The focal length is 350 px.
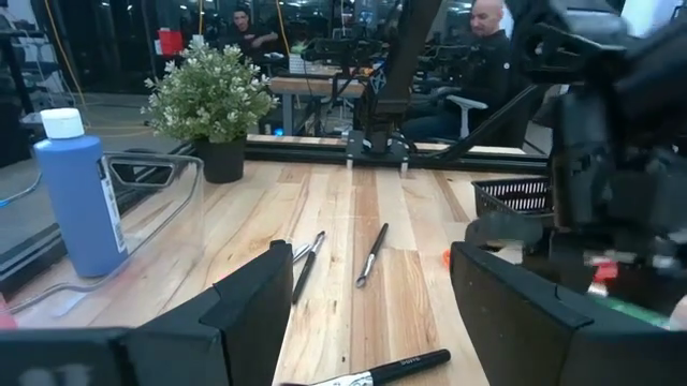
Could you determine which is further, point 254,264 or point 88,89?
point 88,89

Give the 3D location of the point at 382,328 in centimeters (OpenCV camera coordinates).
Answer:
(3.3, 11.8, 31.0)

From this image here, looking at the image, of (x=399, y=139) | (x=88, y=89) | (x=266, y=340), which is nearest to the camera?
(x=266, y=340)

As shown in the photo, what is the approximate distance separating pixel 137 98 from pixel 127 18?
88.3 cm

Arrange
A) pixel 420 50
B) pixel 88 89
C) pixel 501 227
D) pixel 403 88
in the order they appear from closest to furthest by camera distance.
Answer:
pixel 501 227 < pixel 420 50 < pixel 403 88 < pixel 88 89

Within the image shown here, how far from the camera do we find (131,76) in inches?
158.62

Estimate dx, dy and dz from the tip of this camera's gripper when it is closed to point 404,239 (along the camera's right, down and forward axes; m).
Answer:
(0.065, 0.037, 0.339)

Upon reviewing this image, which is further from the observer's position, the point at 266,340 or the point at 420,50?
the point at 420,50

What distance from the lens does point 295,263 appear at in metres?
0.393

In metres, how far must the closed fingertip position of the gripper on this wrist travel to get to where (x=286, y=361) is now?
0.207

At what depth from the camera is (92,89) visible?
401.7 cm

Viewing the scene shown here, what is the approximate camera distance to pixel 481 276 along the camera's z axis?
0.086m

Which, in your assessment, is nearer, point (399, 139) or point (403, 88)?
point (403, 88)

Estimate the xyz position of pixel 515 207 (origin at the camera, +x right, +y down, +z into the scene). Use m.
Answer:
(0.256, 0.017, 0.522)

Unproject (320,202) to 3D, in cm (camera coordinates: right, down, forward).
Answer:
(-3.9, 0.9, 53.9)

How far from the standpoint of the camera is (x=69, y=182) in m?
0.309

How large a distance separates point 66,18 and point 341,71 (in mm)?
3727

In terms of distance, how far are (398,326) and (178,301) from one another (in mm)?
208

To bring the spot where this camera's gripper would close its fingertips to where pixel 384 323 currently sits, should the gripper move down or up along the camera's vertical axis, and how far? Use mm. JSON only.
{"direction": "down", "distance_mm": 96}

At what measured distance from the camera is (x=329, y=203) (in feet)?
1.759

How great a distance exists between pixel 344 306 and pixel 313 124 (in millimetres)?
2442

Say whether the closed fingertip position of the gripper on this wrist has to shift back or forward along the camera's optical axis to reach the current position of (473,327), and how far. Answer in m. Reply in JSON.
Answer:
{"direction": "back", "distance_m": 0.019}

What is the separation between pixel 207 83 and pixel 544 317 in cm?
52.7

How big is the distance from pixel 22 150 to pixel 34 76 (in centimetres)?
104.1

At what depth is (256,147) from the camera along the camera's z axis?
71.6cm

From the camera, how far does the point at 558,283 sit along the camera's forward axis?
0.223 meters

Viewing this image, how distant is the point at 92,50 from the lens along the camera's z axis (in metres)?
3.900
